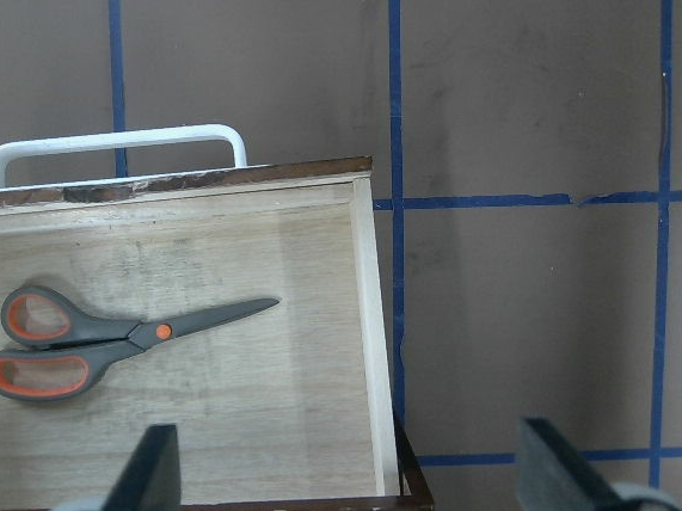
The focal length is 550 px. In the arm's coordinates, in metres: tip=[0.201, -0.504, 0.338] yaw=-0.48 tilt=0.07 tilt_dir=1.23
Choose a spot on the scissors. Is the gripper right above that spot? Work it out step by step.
Scissors: at (75, 343)
Where the gripper would land: (324, 306)
Gap right in the picture ≈ -0.170 m
Gap up in the picture ≈ -0.021 m
Picture right, in the arm's axes = (cos(yaw), sin(yaw)) = (cos(-0.48), sin(-0.48)) = (0.887, -0.462)
Picture up, in the arm's axes = (-sin(yaw), cos(yaw)) = (0.462, 0.887)
Move = gap right * picture right + gap up * picture up = -0.170 * (0.887, -0.462) + (-0.021) * (0.462, 0.887) = (-0.160, 0.060) m
Target = tip + move = (0.201, -0.504) + (-0.160, 0.060) = (0.041, -0.444) m
Length of the move = sqrt((-0.160)^2 + 0.060^2) = 0.171 m
Lined up (within 0.02 m)? 0.171 >= 0.02, so no
